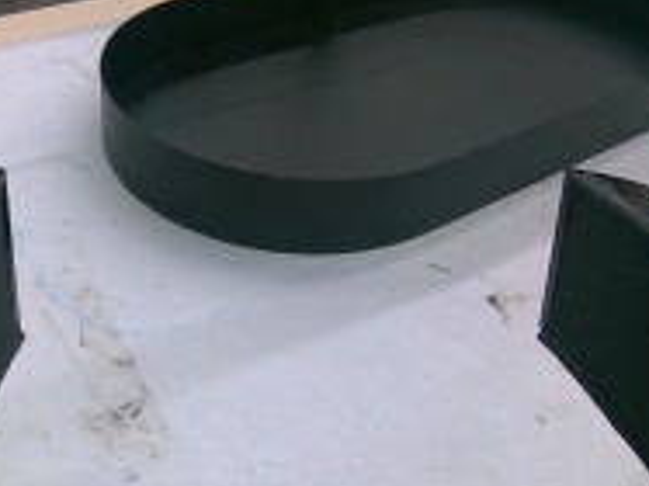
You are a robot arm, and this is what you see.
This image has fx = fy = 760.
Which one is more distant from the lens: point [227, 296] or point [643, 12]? point [643, 12]
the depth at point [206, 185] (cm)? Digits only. 23.9
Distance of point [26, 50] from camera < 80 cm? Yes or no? yes
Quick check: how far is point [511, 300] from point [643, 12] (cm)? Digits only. 23.0
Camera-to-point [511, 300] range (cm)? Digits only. 24.7
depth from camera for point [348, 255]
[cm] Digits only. 25.3
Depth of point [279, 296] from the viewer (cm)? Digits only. 23.4
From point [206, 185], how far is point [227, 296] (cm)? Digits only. 3.7
